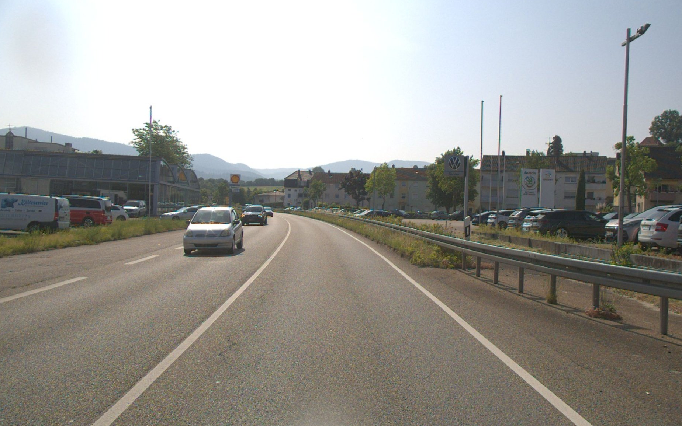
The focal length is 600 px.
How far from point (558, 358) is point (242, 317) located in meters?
4.28

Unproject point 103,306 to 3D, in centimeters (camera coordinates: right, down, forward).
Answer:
(-376, 140, 947)

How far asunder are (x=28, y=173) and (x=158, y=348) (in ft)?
231

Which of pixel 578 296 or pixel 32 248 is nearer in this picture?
pixel 578 296

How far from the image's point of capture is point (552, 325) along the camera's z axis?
8.00 metres

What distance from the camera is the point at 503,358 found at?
6.31 meters

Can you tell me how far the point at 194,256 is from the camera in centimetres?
1942

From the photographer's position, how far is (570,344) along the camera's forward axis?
22.6 feet

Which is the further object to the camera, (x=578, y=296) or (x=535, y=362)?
(x=578, y=296)

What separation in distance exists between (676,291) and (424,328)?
3.18 metres

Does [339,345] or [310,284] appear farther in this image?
[310,284]

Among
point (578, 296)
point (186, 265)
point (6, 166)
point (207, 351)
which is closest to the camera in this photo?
point (207, 351)

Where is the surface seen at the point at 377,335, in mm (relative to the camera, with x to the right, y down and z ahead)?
(448, 1423, 7268)

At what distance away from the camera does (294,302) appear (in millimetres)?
9786

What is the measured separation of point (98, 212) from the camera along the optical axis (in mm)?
38668

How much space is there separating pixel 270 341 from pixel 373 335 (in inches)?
49.9

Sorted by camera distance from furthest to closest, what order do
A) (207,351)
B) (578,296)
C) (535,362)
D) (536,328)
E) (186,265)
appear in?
(186,265)
(578,296)
(536,328)
(207,351)
(535,362)

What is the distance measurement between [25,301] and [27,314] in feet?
4.88

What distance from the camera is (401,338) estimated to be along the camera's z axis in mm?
7115

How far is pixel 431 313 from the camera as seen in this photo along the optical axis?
896cm

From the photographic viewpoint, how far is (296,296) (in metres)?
10.7

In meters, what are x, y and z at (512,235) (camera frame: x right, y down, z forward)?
(8.23, 1.02, 28.45)

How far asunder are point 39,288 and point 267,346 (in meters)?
7.24
